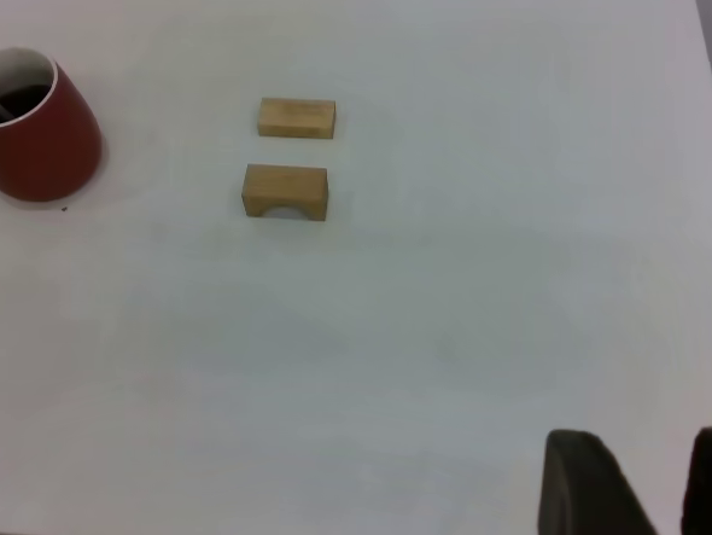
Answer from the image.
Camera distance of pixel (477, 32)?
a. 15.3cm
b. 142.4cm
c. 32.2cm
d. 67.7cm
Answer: d.
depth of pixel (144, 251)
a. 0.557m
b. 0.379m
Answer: a.
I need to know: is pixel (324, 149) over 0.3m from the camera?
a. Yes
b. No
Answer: a.
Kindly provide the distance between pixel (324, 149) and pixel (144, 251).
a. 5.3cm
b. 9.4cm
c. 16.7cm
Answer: c.
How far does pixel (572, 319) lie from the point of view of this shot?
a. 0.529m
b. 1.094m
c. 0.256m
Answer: a.
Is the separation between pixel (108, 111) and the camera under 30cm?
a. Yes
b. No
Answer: b.
